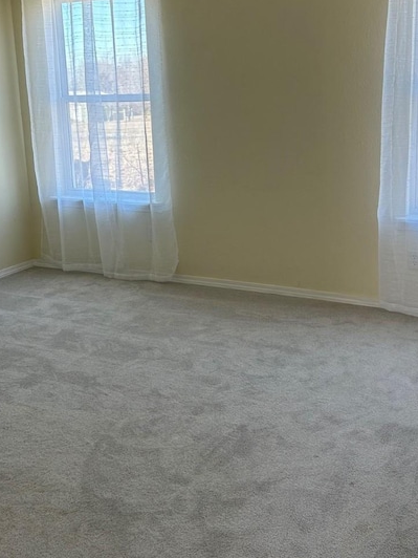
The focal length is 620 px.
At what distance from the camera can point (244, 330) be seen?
3.64m

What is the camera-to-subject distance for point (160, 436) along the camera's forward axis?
102 inches

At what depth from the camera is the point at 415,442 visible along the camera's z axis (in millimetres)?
2476

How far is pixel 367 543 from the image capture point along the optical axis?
195cm

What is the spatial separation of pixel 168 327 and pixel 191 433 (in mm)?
1201

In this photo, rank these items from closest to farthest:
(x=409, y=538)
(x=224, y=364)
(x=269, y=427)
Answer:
(x=409, y=538) → (x=269, y=427) → (x=224, y=364)

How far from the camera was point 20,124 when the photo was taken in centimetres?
490

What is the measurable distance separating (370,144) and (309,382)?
1.55m

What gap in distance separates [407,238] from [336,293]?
24.0 inches

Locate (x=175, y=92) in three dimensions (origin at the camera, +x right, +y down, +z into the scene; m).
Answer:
(-0.23, -1.28, 4.19)

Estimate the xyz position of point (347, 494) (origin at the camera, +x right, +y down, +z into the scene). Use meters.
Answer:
(0.47, 0.73, 2.18)

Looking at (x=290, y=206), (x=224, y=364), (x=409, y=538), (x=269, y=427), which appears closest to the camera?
(x=409, y=538)

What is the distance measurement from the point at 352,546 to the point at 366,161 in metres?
2.40

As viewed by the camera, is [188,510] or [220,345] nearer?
[188,510]

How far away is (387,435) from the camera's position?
8.29 ft

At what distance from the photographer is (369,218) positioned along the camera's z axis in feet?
12.5

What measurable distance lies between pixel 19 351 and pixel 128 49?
2.17 metres

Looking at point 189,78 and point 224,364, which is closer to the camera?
point 224,364

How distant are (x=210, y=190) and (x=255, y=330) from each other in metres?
1.15

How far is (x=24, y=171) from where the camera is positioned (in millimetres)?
4987

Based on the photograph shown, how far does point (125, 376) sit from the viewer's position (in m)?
3.13

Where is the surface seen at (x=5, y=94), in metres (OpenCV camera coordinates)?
(-1.58, -1.43, 4.72)

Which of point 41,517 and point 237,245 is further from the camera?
point 237,245
